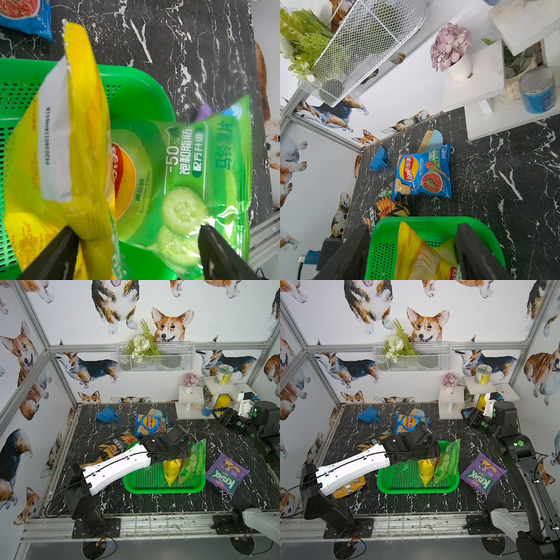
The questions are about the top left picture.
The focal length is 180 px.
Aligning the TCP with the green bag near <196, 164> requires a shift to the right.
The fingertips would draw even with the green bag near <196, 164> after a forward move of 6.4 cm.
